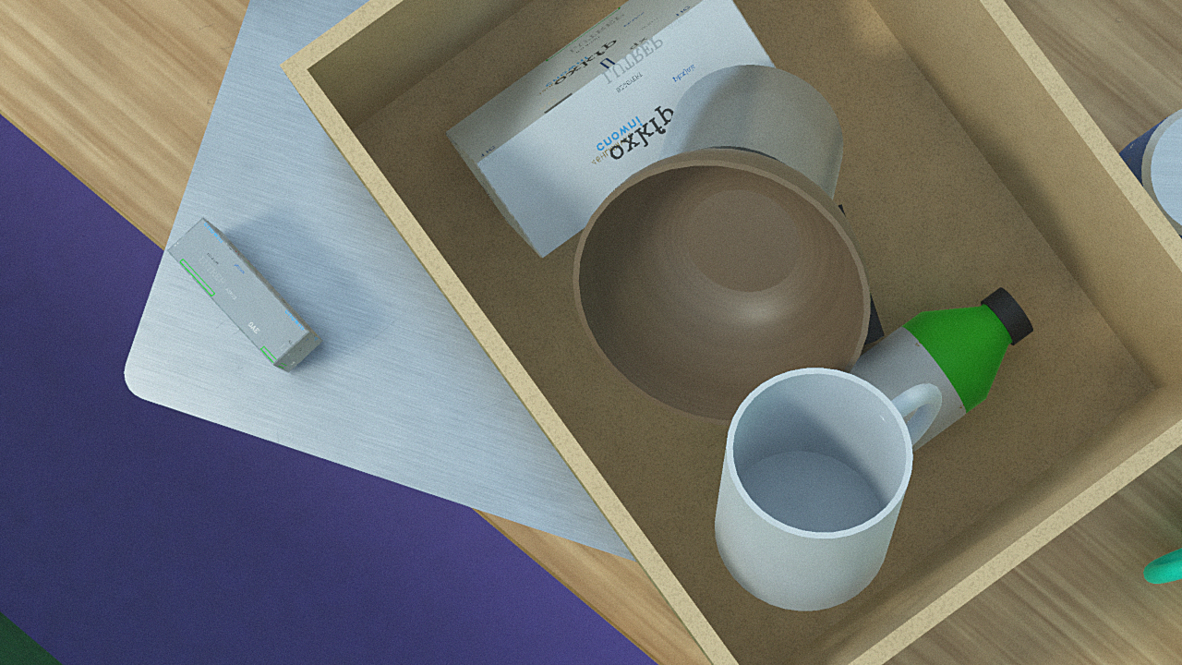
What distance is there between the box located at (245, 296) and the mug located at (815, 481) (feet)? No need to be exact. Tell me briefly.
approx 1 ft
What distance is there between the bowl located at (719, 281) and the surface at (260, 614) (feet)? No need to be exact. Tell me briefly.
approx 3 ft
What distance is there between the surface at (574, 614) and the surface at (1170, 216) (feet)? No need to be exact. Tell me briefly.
approx 3 ft
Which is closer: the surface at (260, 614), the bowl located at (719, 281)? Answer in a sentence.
The closer one is the bowl located at (719, 281).
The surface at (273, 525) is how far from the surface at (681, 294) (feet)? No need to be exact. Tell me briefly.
Close to 3 ft.
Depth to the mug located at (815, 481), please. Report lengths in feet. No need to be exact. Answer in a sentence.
That's 4 ft.
